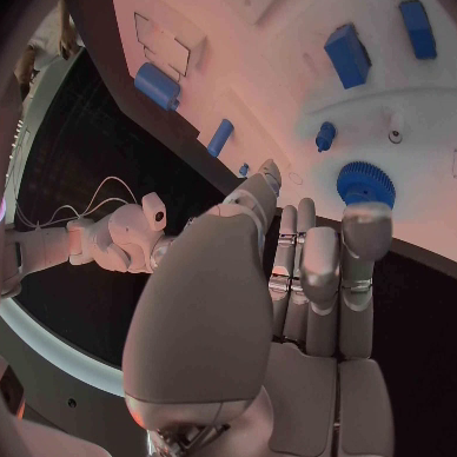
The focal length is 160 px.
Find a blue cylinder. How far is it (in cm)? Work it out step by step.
Position in the image: (225, 128)
Opposite edges: (211, 153), (230, 121)
Size in pixels = √((230 − 211)² + (153 − 121)²) = 37 px
Physical size ≈ 4.0 cm
Distance = focal length × physical size ÷ size in pixels = 160 × 4.0 ÷ 37 = 17.3 cm
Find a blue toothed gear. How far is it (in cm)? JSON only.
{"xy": [359, 181], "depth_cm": 12.5}
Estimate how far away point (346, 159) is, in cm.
13.1
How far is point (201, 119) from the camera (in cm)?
20.5
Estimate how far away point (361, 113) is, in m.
0.084
